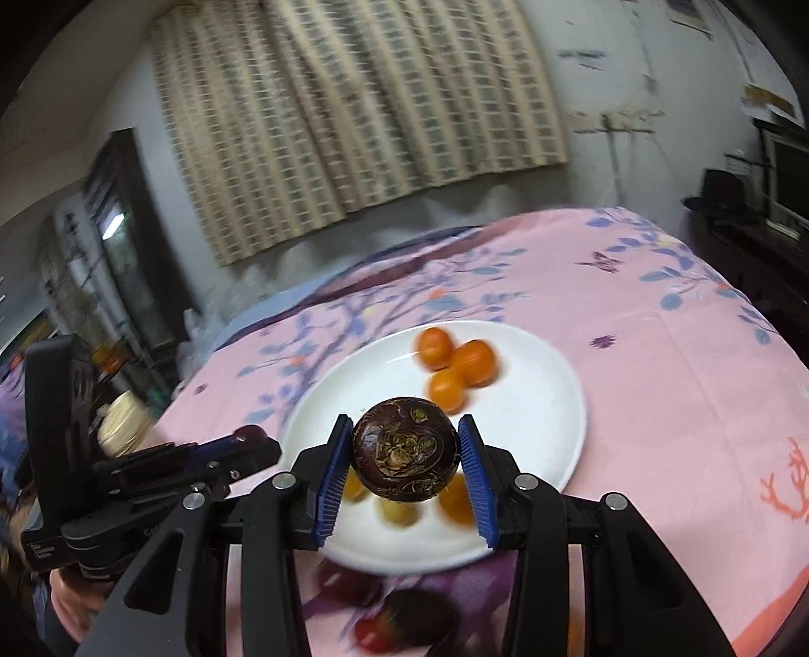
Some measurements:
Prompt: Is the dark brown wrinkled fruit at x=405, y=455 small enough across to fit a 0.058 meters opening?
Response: yes

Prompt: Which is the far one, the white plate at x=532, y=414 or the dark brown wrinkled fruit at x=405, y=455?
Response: The white plate, by depth.

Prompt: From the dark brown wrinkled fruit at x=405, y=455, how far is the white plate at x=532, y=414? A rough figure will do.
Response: ~17 centimeters

